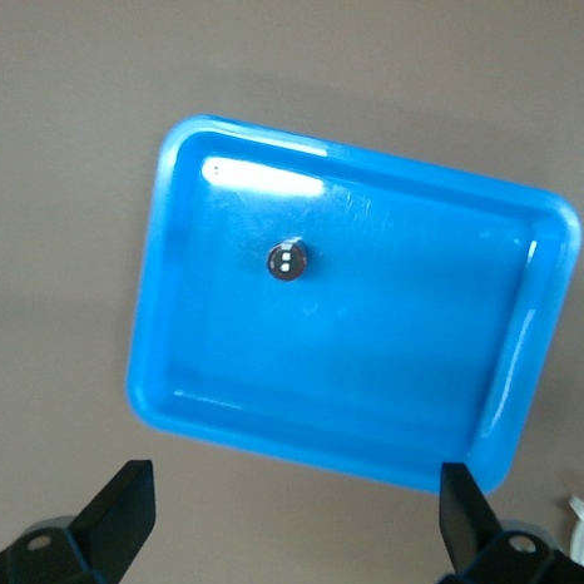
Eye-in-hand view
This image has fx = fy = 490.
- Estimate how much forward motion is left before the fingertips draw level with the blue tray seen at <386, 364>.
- The axial distance from the jaws to the blue tray seen at <386, 364> is 27 centimeters.
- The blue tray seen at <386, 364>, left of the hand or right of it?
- To line up with the blue tray seen at <386, 364>, the gripper must shift right.
